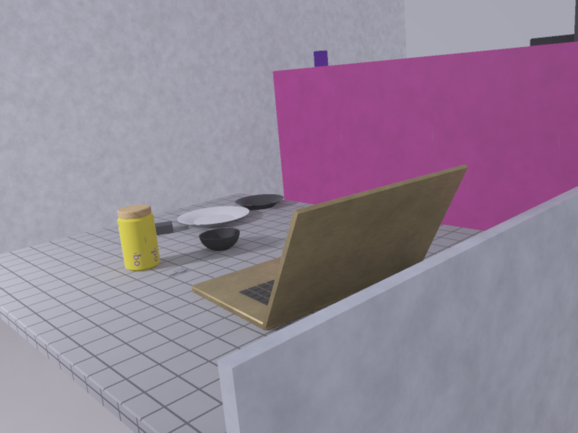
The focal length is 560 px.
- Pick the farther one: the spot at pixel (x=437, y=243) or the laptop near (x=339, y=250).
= spot at pixel (x=437, y=243)
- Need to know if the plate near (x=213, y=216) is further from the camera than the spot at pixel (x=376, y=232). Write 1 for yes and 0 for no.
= 1
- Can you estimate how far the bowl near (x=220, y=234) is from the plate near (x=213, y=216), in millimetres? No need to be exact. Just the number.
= 262
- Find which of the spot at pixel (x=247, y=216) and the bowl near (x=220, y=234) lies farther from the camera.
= spot at pixel (x=247, y=216)
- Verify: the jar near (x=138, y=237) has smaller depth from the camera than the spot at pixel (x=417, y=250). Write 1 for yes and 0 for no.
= 0
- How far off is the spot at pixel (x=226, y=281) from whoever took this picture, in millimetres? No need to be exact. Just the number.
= 1011
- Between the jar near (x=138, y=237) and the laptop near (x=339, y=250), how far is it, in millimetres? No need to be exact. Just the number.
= 485
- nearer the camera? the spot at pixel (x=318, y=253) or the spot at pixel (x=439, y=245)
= spot at pixel (x=318, y=253)
